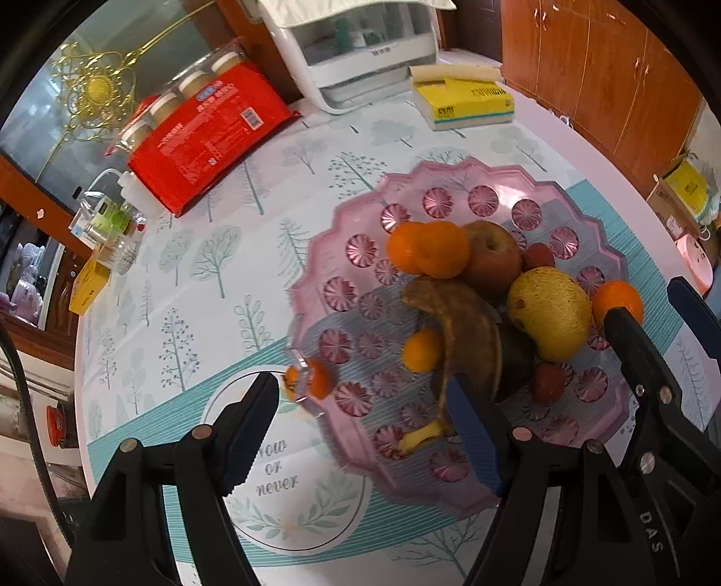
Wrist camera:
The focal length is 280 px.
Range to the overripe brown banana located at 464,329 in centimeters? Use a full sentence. The depth at the overripe brown banana located at 464,329 is 15.4 cm.
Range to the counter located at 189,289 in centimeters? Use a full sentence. The depth at the counter located at 189,289 is 34.3 cm.
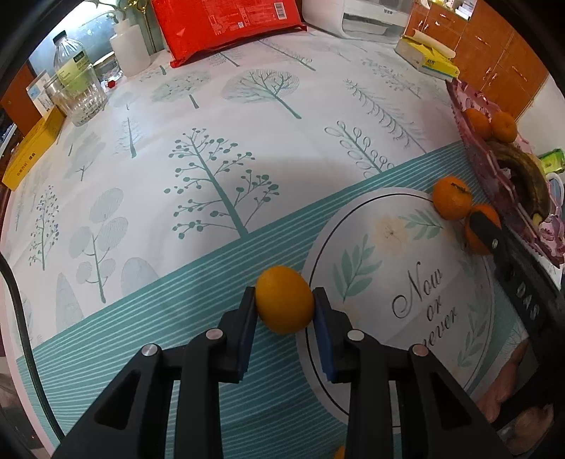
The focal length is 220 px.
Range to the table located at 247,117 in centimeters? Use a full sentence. The depth at the table located at 247,117 is 18.9 cm.
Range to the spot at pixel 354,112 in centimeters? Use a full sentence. The depth at the spot at pixel 354,112 is 19.9 cm.
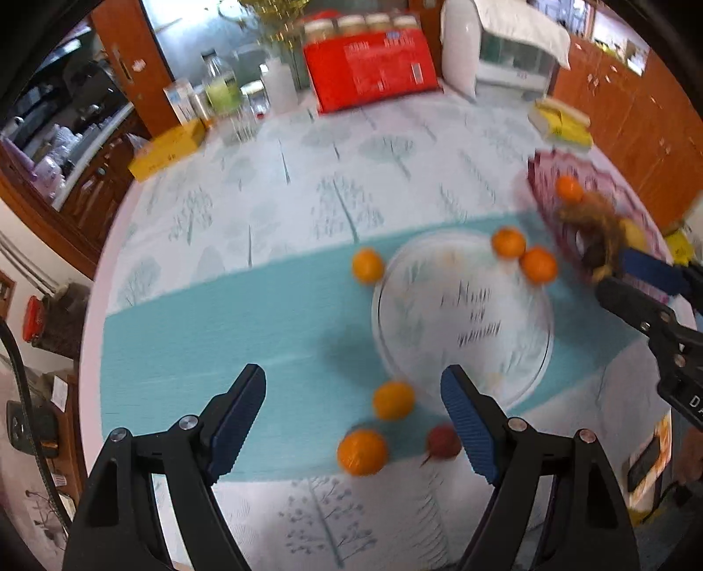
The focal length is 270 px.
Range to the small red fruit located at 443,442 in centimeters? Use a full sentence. The depth at the small red fruit located at 443,442 is 18.4 cm.
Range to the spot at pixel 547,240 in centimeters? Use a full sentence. The depth at the spot at pixel 547,240 is 28.4 cm.
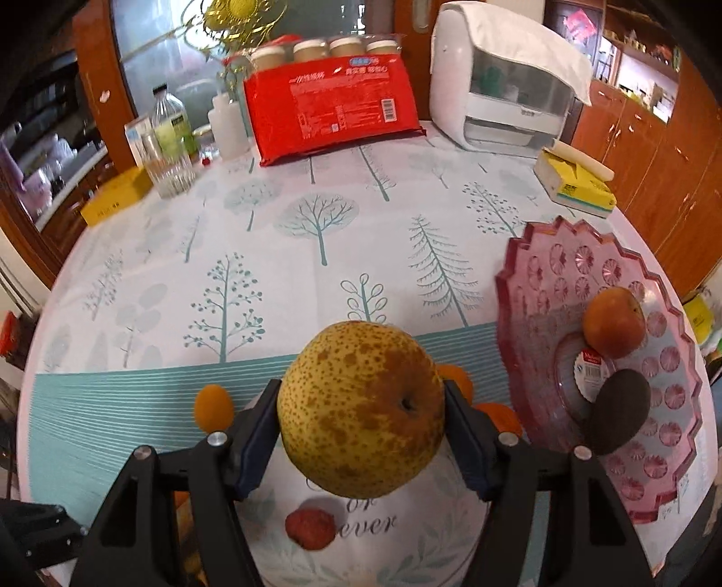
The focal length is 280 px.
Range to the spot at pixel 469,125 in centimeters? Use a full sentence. The depth at the spot at pixel 469,125 is 36.7 cm.
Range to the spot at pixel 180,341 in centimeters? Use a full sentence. The depth at the spot at pixel 180,341 is 22.0 cm.
